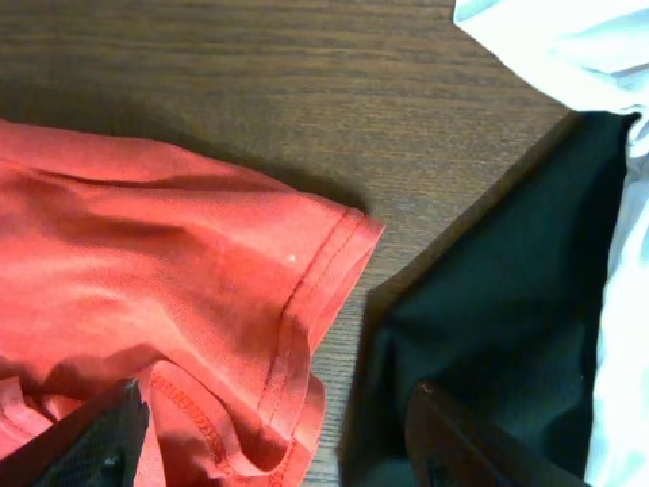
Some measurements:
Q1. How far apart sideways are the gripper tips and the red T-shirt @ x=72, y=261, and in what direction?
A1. My estimate is 7.8 centimeters left.

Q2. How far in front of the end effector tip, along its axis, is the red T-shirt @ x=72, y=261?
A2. Roughly 7.7 centimeters ahead of the tips.

